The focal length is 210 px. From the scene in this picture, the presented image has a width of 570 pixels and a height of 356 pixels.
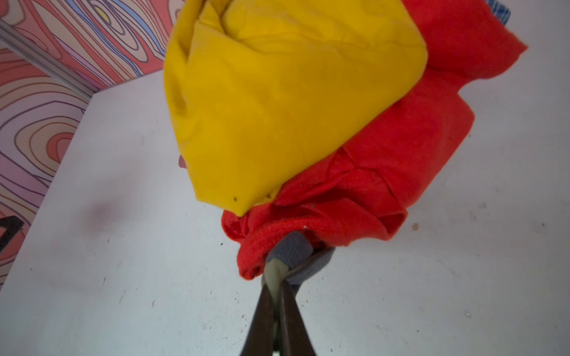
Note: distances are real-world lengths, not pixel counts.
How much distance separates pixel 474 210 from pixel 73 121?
37.45 inches

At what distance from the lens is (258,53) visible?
100mm

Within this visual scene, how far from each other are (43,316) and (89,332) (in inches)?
5.37

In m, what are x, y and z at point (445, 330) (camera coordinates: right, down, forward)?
(0.142, 0.126, 0.190)

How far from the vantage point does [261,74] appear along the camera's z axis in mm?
97

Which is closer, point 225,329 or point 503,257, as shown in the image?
point 503,257

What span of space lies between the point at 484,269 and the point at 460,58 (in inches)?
7.10

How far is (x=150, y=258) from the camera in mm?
318

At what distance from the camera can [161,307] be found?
0.283m

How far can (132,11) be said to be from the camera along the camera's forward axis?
1.431 feet

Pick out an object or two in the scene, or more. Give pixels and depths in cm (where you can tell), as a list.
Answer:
- cloth (291, 252)
- red garment (404, 146): 11.6 cm

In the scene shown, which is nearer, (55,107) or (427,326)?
(427,326)

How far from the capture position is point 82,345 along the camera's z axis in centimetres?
30.1

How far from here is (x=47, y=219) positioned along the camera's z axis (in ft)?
1.479

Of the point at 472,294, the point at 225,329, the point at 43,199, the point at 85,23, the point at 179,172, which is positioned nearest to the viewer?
the point at 472,294

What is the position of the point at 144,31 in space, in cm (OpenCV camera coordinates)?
(-33.8, -33.2, 47.2)

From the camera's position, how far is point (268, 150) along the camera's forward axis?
9.5cm

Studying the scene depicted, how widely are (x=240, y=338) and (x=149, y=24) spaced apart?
0.618m
